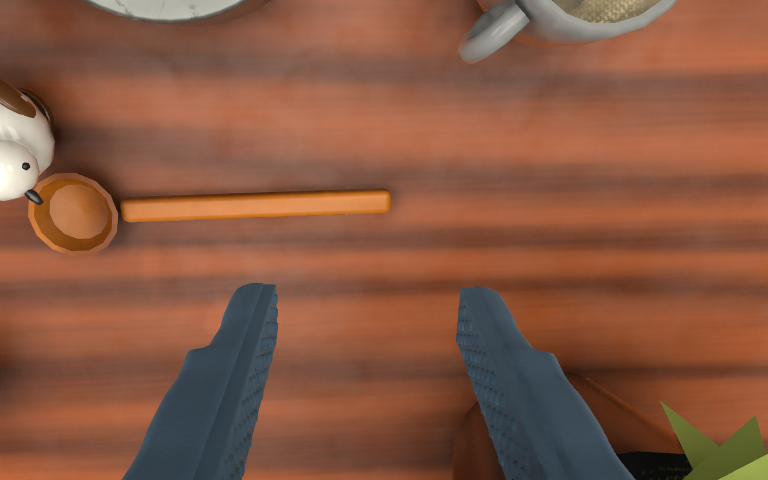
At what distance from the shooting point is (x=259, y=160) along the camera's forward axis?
1.090 feet

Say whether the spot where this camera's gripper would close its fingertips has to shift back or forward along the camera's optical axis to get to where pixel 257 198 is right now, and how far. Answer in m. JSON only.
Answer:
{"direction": "forward", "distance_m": 0.162}

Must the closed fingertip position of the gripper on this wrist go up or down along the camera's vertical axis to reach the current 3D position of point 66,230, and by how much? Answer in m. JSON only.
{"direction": "up", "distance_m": 0.026}

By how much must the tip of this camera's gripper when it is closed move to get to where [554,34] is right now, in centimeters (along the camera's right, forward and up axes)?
(7.7, 8.3, 10.8)

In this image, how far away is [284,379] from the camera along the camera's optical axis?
0.377 m

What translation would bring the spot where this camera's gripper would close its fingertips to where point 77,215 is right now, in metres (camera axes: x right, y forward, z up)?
(-0.168, 0.165, 0.034)

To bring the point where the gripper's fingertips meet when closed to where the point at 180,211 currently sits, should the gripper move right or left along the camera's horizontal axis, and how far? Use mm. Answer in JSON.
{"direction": "left", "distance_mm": 109}

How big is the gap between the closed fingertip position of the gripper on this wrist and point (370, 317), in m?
0.202

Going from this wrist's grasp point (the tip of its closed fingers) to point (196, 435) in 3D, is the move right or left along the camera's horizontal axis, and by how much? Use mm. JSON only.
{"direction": "left", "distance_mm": 27}

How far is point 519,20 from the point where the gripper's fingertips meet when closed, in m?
0.147

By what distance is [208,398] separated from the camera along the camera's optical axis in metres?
0.107

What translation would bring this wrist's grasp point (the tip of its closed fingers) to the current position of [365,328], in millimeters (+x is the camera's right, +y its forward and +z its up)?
(-7, 202, -35)

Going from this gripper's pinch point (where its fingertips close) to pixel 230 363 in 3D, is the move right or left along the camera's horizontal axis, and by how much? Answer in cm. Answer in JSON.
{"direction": "left", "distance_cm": 2.7}

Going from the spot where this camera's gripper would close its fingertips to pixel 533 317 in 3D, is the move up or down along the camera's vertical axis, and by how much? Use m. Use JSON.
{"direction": "down", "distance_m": 0.029}

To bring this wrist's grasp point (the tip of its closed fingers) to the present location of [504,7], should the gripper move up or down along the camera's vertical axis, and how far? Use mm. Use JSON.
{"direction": "up", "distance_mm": 124}

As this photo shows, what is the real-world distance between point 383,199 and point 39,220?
19.0 cm

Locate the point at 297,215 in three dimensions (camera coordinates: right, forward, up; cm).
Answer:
(-4.9, 33.3, 1.4)

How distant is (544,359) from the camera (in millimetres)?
127
